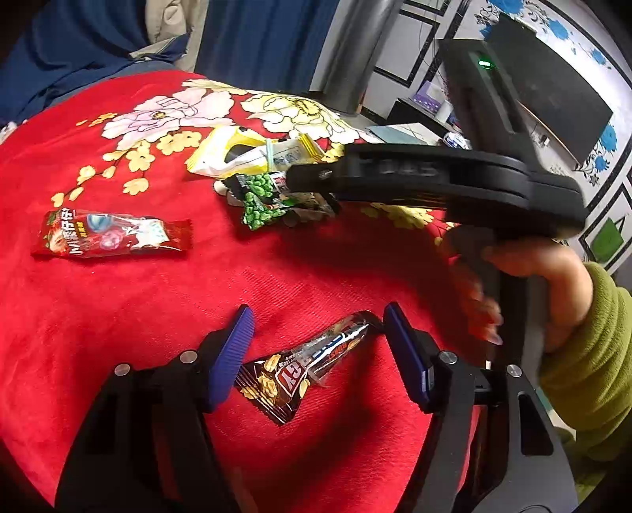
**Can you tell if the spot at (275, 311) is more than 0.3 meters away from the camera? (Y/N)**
N

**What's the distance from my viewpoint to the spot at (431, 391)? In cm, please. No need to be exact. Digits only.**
6

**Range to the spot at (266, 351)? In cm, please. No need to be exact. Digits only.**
11

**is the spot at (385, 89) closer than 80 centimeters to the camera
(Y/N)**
N

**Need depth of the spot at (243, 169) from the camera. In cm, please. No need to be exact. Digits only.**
18

